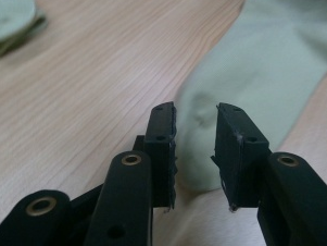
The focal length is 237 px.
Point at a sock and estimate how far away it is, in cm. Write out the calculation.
Pixel: (269, 67)
Opposite edges: (208, 52), (293, 123)
Apparent size = √((293 - 208)² + (123 - 52)²) = 111 px
Actual size ≈ 7.1 cm
Distance from the camera = focal length × actual size / apparent size = 237 × 7.1 / 111 = 15.2 cm
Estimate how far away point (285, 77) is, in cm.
15.4
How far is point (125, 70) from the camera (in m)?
0.152
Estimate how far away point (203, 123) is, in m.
0.122
